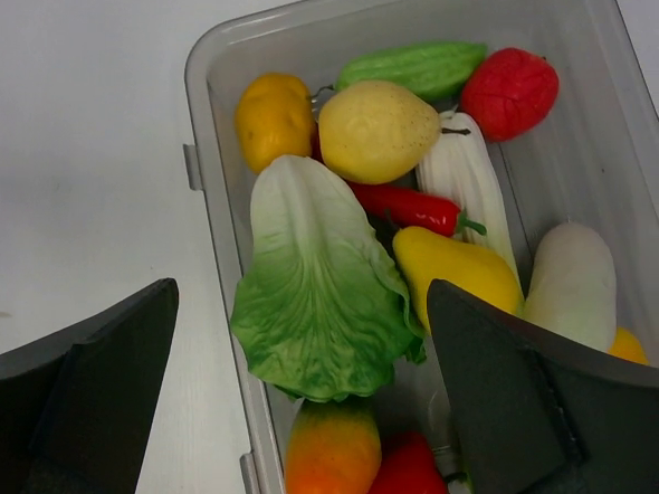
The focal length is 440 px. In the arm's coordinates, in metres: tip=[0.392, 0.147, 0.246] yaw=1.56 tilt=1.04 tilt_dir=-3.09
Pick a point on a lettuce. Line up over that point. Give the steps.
Lettuce: at (324, 286)
Where the gripper would land: (325, 297)
Error right in the image ≈ -0.001 m
Error up in the image ≈ 0.007 m
Image right, in the arm's axes = (cos(yaw), sin(yaw)) = (cos(1.56), sin(1.56)) = (0.011, 1.000)
Image up, in the arm's axes = (-sin(yaw), cos(yaw)) = (-1.000, 0.011)
Move = error right × image right + error up × image up = -0.001 × (0.011, 1.000) + 0.007 × (-1.000, 0.011) = (-0.007, -0.001) m
New position = tip + move = (0.392, 0.147) + (-0.007, -0.001) = (0.385, 0.146) m
Length of the move = √((-0.007)² + (-0.001)²) = 0.007 m
Already lined up (within 0.02 m)? 0.007 < 0.02, so yes
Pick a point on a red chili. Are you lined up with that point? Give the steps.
Red chili: at (409, 208)
Where the gripper would land: (325, 297)
Error right in the image ≈ 0.060 m
Error up in the image ≈ 0.065 m
Image right, in the arm's axes = (cos(yaw), sin(yaw)) = (cos(1.56), sin(1.56)) = (0.011, 1.000)
Image up, in the arm's axes = (-sin(yaw), cos(yaw)) = (-1.000, 0.011)
Move = error right × image right + error up × image up = 0.060 × (0.011, 1.000) + 0.065 × (-1.000, 0.011) = (-0.064, 0.061) m
New position = tip + move = (0.392, 0.147) + (-0.064, 0.061) = (0.328, 0.208) m
Length of the move = √((-0.064)² + 0.061²) = 0.088 m
Lined up (within 0.02 m)? 0.088 ≥ 0.02, so no
